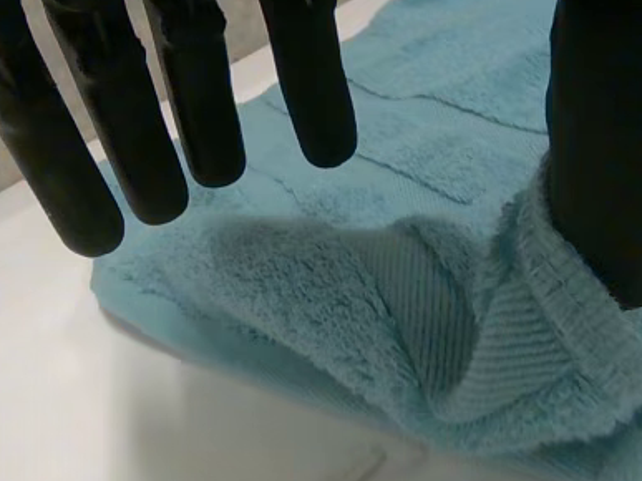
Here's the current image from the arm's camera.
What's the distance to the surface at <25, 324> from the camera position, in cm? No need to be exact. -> 32cm.
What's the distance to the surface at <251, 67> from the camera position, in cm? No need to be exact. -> 63cm.
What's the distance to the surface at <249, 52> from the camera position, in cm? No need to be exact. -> 66cm.
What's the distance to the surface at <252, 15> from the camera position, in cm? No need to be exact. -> 65cm.
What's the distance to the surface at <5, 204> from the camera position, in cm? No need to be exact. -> 58cm.
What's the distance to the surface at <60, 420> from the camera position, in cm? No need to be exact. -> 23cm.
